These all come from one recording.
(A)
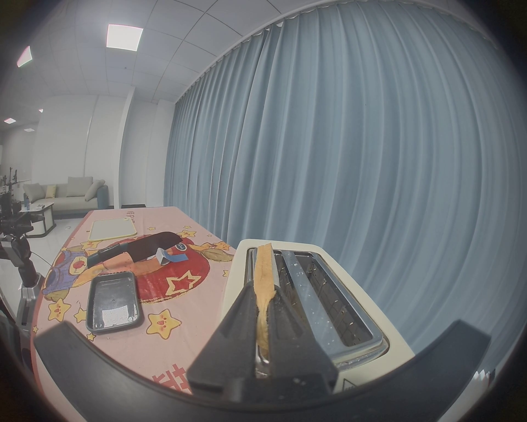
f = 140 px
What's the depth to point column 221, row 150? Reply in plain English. Around 53.6in.
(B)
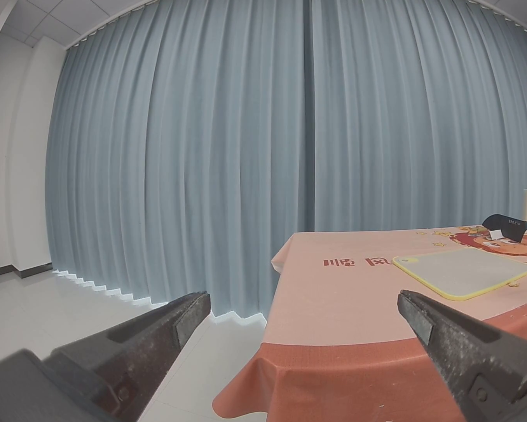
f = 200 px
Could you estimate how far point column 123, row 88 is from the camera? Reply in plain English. I'd say 54.7in.
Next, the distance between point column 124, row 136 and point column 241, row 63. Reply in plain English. Close to 41.8in.
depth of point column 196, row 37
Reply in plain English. About 47.4in.
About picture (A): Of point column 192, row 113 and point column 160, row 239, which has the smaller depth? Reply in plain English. point column 160, row 239
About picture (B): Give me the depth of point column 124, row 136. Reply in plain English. Close to 55.5in.
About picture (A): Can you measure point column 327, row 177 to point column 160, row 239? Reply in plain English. Best guess: 30.7in.
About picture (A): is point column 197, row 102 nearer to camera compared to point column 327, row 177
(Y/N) N
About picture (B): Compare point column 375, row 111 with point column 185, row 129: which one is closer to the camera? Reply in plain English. It looks like point column 375, row 111 is nearer.
